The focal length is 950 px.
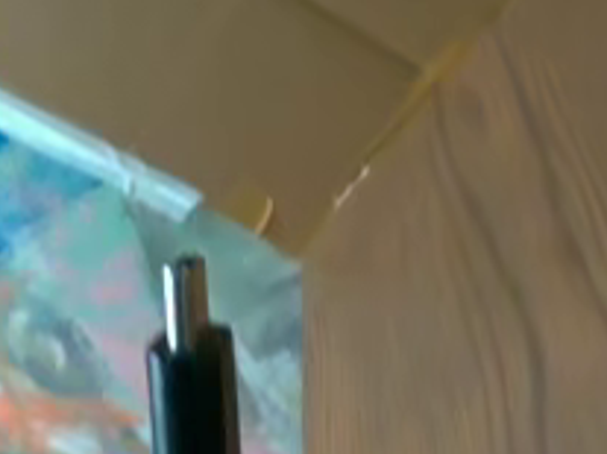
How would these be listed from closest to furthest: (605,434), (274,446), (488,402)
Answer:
(605,434)
(488,402)
(274,446)

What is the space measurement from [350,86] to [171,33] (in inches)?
6.09

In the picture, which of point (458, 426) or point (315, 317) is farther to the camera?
point (315, 317)

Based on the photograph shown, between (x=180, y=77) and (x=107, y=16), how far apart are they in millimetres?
79

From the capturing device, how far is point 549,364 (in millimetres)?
482

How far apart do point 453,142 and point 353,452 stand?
0.797 ft

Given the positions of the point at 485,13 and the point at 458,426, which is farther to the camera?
the point at 485,13

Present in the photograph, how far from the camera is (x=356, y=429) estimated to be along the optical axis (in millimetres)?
622

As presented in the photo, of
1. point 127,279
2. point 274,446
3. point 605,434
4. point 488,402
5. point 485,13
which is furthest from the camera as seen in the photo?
point 274,446

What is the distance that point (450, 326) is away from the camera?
587 mm

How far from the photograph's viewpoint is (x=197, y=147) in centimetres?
84.3

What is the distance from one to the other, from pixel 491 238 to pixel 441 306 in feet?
0.17

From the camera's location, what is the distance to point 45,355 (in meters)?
0.98

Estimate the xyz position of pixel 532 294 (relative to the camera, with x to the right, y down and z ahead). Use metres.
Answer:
(0.120, 0.037, 0.525)

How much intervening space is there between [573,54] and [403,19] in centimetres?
19.3

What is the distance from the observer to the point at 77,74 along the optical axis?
0.80 m

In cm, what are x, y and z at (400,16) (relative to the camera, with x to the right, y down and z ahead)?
(7.4, -16.6, 77.9)

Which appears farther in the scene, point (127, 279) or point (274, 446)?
point (274, 446)

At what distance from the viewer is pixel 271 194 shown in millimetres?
866

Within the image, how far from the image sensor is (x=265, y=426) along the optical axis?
1.02 m

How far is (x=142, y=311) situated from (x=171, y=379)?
87.9cm

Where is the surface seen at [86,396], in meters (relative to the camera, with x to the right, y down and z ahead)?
(-0.237, 0.185, 1.008)

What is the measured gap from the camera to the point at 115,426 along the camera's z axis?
1.03 m
